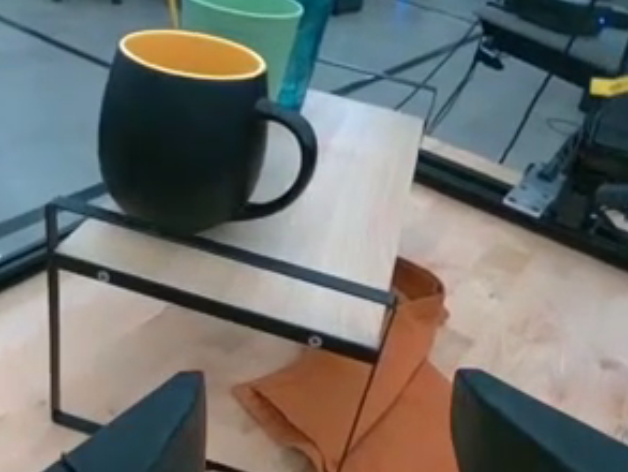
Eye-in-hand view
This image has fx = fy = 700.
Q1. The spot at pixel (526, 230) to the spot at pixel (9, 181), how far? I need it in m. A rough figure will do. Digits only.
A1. 1.99

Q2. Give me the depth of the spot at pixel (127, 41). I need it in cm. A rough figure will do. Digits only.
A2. 41

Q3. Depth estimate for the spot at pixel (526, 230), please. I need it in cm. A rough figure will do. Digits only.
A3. 90

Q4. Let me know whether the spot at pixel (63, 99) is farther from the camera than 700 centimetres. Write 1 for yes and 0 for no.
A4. 0

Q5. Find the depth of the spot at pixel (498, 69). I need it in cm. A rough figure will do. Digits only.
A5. 146

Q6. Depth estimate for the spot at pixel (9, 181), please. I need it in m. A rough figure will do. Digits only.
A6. 2.37

